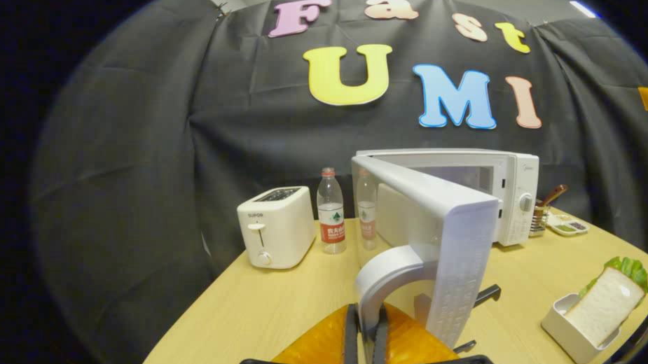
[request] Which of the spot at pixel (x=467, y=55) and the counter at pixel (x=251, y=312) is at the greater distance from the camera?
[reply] spot at pixel (x=467, y=55)
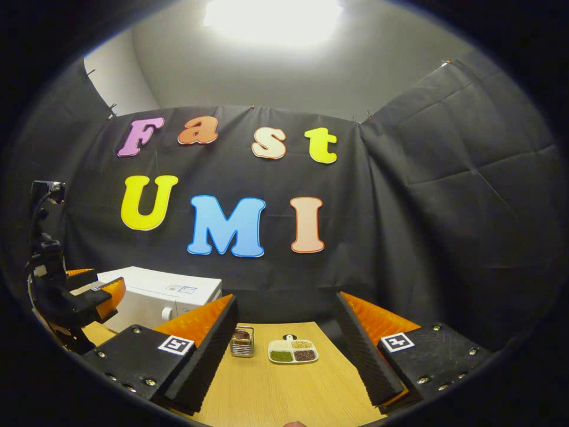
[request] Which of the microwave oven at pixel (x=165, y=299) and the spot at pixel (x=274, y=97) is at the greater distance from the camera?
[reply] spot at pixel (x=274, y=97)
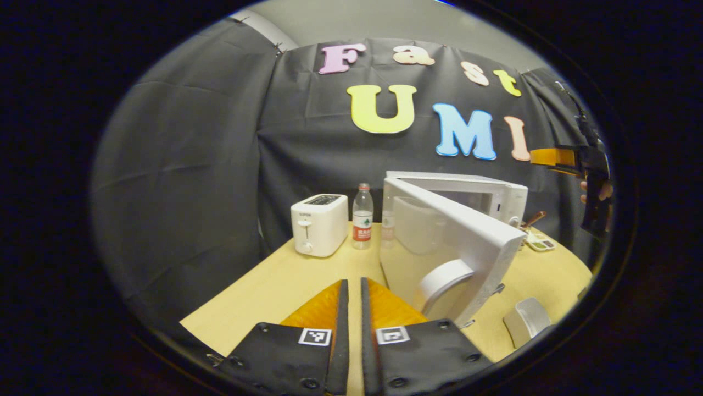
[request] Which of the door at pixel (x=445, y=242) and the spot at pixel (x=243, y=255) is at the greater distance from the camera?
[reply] spot at pixel (x=243, y=255)
